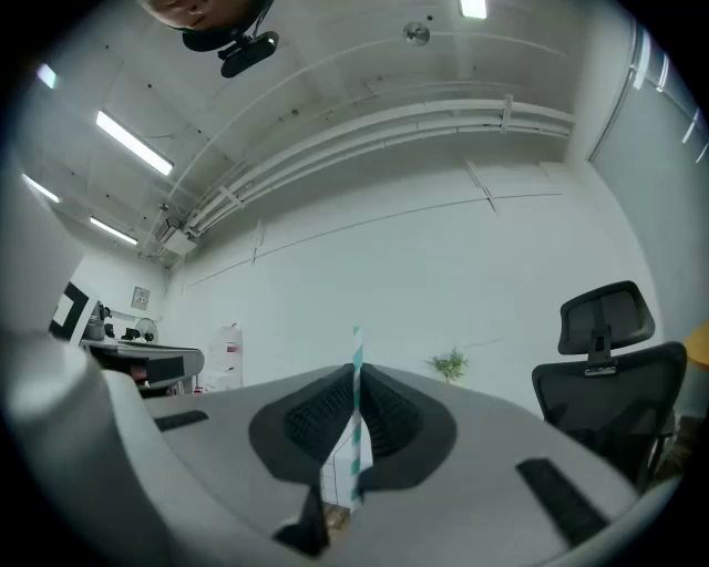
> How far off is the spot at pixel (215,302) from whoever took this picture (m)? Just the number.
1.95
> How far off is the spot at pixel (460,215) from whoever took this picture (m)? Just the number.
1.11
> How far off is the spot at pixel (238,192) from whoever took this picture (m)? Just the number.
1.63
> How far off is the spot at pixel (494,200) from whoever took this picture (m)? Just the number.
1.04
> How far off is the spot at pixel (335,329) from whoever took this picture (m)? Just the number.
1.21
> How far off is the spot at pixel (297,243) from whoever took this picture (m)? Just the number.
1.61
